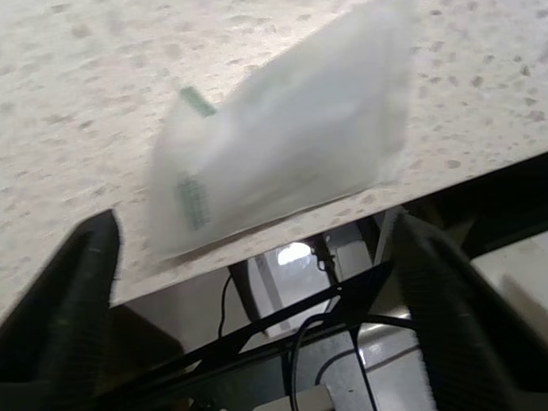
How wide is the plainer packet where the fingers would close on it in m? Around 0.052 meters, I'd say.
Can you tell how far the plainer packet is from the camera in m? Approximately 0.172 meters.
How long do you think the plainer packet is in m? It measures roughly 0.095 meters.
